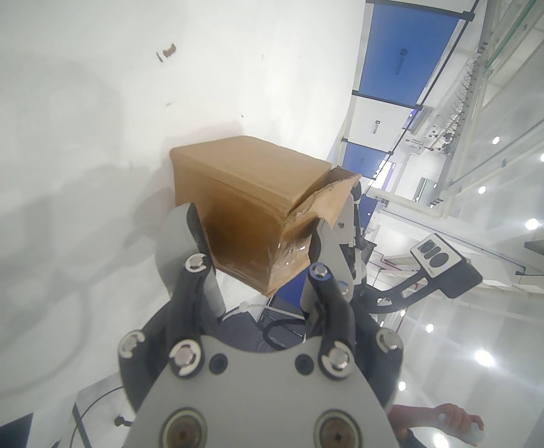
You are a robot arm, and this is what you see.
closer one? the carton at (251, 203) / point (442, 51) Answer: the carton at (251, 203)
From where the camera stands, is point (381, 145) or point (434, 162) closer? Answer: point (381, 145)
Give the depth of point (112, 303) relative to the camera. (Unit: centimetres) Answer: 12.5 cm
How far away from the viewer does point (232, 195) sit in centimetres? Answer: 10.8 cm
